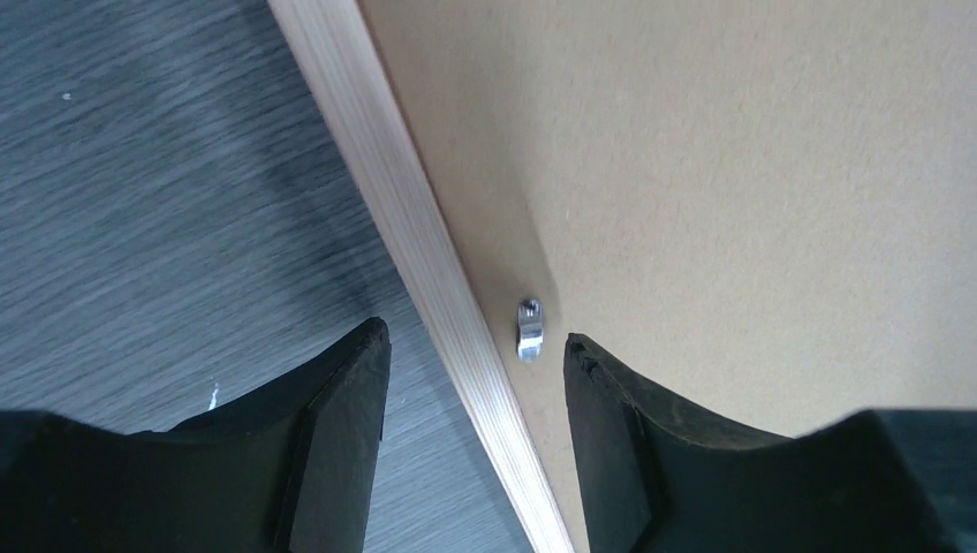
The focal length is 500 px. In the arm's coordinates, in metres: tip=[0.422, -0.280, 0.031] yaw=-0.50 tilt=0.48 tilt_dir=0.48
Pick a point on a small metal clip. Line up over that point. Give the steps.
Small metal clip: at (530, 308)
Spot straight below the gripper: (467, 317)
Gap right in the picture ≈ 0.024 m
Gap up in the picture ≈ -0.002 m
Picture right, in the arm's axes = (cos(yaw), sin(yaw)) = (cos(-0.50), sin(-0.50)) = (0.878, -0.479)
Picture up, in the arm's axes = (-sin(yaw), cos(yaw)) = (0.479, 0.878)
Move = gap right · picture right + gap up · picture up = 0.024 · (0.878, -0.479) + (-0.002) · (0.479, 0.878) = (0.020, -0.013) m
New position = tip + move = (0.422, -0.280) + (0.020, -0.013) = (0.442, -0.293) m
Length of the move = √(0.020² + (-0.013)²) = 0.024 m
Already lined up (within 0.02 m)? 0.024 ≥ 0.02, so no
